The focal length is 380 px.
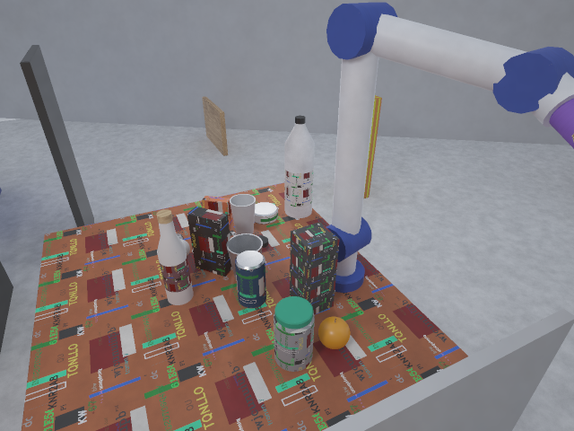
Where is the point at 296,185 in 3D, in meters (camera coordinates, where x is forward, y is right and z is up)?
(1.133, 0.028, 0.090)

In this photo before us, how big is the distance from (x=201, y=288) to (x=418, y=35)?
703 mm

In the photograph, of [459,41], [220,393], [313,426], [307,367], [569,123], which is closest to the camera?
[569,123]

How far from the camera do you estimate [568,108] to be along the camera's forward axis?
52.2 cm

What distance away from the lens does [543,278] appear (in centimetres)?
201.7

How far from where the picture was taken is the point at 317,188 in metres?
2.904

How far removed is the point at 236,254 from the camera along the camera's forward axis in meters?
0.868

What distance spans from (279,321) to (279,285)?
0.260 m

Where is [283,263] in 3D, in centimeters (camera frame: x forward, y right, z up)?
(100.1, -0.8, -12.8)

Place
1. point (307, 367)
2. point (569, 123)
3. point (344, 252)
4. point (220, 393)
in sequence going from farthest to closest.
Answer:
1. point (344, 252)
2. point (307, 367)
3. point (220, 393)
4. point (569, 123)

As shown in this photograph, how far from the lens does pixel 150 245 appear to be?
1.069 m

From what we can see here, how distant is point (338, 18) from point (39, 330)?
86.5 cm

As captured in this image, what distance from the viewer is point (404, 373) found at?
720mm

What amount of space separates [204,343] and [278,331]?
0.195m

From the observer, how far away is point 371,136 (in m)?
2.510

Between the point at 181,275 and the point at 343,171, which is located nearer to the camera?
the point at 343,171

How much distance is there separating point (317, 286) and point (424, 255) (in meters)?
1.568

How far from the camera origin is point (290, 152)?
1.087 metres

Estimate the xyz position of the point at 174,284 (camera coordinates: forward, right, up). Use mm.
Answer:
(837, -251, -153)

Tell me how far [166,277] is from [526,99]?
74.4cm

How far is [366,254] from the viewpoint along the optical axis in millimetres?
2195

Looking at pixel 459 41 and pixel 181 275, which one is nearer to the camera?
pixel 459 41

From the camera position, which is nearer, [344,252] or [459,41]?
[459,41]
